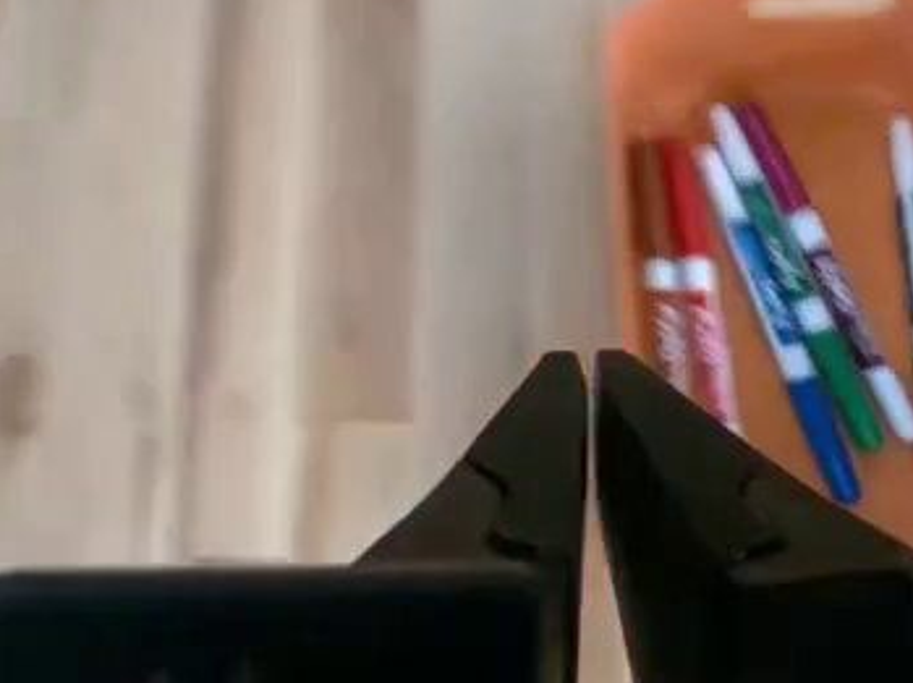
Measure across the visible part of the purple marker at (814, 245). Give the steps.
Actual size ≈ 13.5 cm
Edge pixels: (745, 105), (911, 441)
Apparent size = √((911 - 745)² + (441 - 105)²) = 375 px
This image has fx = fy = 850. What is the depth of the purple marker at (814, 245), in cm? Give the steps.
Depth = focal length · actual size / apparent size = 850 · 13.5 / 375 = 30.6 cm
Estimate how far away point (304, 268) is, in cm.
32.5
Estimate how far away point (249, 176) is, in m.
0.33
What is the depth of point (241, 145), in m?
0.33
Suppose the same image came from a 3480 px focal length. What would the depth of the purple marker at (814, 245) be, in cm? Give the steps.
Depth = focal length · actual size / apparent size = 3480 · 13.5 / 375 = 125.3 cm
